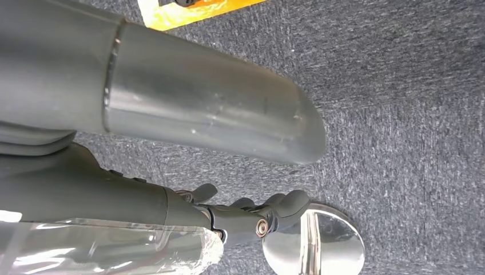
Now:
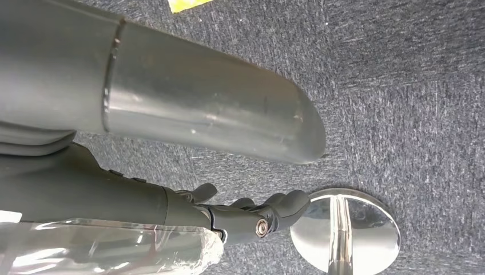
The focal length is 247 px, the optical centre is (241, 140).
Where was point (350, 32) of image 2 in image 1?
[313, 59]
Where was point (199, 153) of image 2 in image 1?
[172, 170]
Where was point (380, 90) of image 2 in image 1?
[341, 111]
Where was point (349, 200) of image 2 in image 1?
[318, 215]
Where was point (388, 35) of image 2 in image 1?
[346, 63]
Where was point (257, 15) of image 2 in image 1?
[229, 40]
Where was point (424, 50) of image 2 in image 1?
[377, 77]
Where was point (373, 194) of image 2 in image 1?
[339, 208]
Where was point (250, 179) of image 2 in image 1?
[223, 195]
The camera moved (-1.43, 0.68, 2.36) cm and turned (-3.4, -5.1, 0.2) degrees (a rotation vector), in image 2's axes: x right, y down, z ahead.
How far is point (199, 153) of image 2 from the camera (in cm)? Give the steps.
In image 1: (172, 170)
Lens distortion: small
Without the rotation = (172, 170) rotated by (3.4, 5.1, -0.2) degrees = (196, 155)
Parallax in x = 196 − 199 = -3 px, too small to triangulate
Depth by eye ≈ 81.9 cm
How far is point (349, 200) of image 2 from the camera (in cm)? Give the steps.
In image 1: (318, 215)
Lens distortion: small
Without the rotation = (318, 215) rotated by (3.4, 5.1, -0.2) degrees = (342, 201)
Parallax in x = 342 − 349 = -7 px, too small to triangulate
Depth by eye ≈ 68.1 cm
